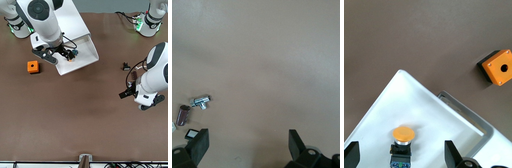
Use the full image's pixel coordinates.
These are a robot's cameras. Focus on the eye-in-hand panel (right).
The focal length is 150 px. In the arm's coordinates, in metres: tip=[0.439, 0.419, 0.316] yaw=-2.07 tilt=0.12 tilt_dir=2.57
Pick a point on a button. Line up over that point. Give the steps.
Button: at (403, 146)
Going straight down, the gripper lands at: (405, 112)
Error right in the image ≈ -0.003 m
Error up in the image ≈ -0.048 m
Image right, in the arm's axes = (cos(yaw), sin(yaw)) = (cos(-2.07), sin(-2.07)) = (-0.479, -0.878)
Image up, in the arm's axes = (-sin(yaw), cos(yaw)) = (0.878, -0.479)
Move = error right × image right + error up × image up = -0.003 × (-0.479, -0.878) + (-0.048) × (0.878, -0.479) = (-0.041, 0.026) m
New position = tip + move = (0.439, 0.419) + (-0.041, 0.026) = (0.398, 0.445) m
Distance to move = √((-0.041)² + 0.026²) = 0.049 m
Lined up before the move (within 0.02 m)? 0.049 ≥ 0.02, so no
